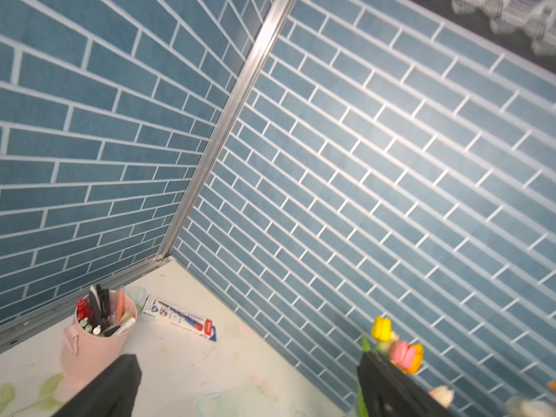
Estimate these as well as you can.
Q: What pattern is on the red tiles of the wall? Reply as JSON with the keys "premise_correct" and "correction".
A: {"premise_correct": false, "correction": "The wall tiles are blue, not red."}
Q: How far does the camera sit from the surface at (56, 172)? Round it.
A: Relative to the camera, the surface at (56, 172) sits at a depth of 12in.
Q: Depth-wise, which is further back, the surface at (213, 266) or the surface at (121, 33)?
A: Between the surface at (213, 266) and the surface at (121, 33), the greater distance from the camera belongs to the surface at (213, 266).
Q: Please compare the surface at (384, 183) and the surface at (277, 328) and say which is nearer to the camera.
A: In the comparison between the surface at (384, 183) and the surface at (277, 328), the closer to the camera is the surface at (384, 183).
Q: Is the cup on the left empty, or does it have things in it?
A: The cup has several things in it.
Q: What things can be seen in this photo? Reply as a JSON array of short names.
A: ["tiled wall", "table surface", "cup", "tube or packet", "flower-like decorations", "gripper fingers"]
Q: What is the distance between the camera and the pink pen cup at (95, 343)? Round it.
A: The camera depth at the pink pen cup at (95, 343) is 12in.
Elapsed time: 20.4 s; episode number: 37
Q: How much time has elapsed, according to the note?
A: 20.4 s
